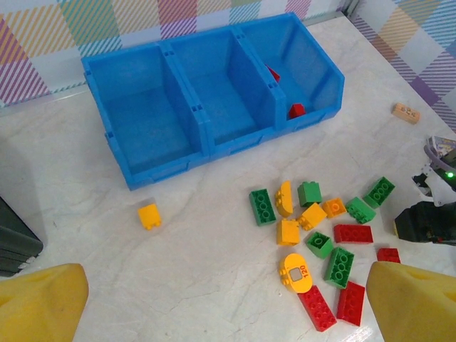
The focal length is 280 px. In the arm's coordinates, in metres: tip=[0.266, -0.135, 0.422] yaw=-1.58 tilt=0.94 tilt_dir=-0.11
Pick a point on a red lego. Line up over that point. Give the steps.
Red lego: pixel (323, 320)
Spot straight below the gripper: (192, 307)
Gap right in the image: about 0.211 m
Gap up in the image: about -0.020 m
Image right, in the arm's axes = (cos(yaw), sin(yaw)) = (cos(-1.58), sin(-1.58)) = (-0.009, -1.000)
Image up, in the arm's axes = (-sin(yaw), cos(yaw)) = (1.000, -0.009)
Move = gap right * image right + gap up * image up = 0.211 * (-0.009, -1.000) + (-0.020) * (1.000, -0.009) = (-0.022, -0.211) m
Target = tip + move = (0.266, -0.135) + (-0.022, -0.211) = (0.244, -0.346) m
Length of the move = sqrt((-0.022)^2 + (-0.211)^2) = 0.212 m
Already lined up (within 0.02 m)? 0.212 >= 0.02, so no
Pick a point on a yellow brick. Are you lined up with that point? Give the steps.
Yellow brick: pixel (287, 228)
Spot straight below the gripper: (192, 307)
Gap right in the image: about 0.159 m
Gap up in the image: about 0.125 m
Image right, in the arm's axes = (cos(yaw), sin(yaw)) = (cos(-1.58), sin(-1.58)) = (-0.009, -1.000)
Image up, in the arm's axes = (-sin(yaw), cos(yaw)) = (1.000, -0.009)
Move = gap right * image right + gap up * image up = 0.159 * (-0.009, -1.000) + 0.125 * (1.000, -0.009) = (0.124, -0.160) m
Target = tip + move = (0.266, -0.135) + (0.124, -0.160) = (0.390, -0.295) m
Length of the move = sqrt(0.124^2 + (-0.160)^2) = 0.202 m
Lined up (within 0.02 m)? 0.202 >= 0.02, so no
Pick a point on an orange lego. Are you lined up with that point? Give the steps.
Orange lego: pixel (314, 215)
Spot straight below the gripper: (192, 307)
Gap right in the image: about 0.213 m
Gap up in the image: about 0.150 m
Image right, in the arm's axes = (cos(yaw), sin(yaw)) = (cos(-1.58), sin(-1.58)) = (-0.009, -1.000)
Image up, in the arm's axes = (-sin(yaw), cos(yaw)) = (1.000, -0.009)
Move = gap right * image right + gap up * image up = 0.213 * (-0.009, -1.000) + 0.150 * (1.000, -0.009) = (0.148, -0.214) m
Target = tip + move = (0.266, -0.135) + (0.148, -0.214) = (0.414, -0.349) m
Length of the move = sqrt(0.148^2 + (-0.214)^2) = 0.260 m
Lined up (within 0.02 m)? 0.260 >= 0.02, so no
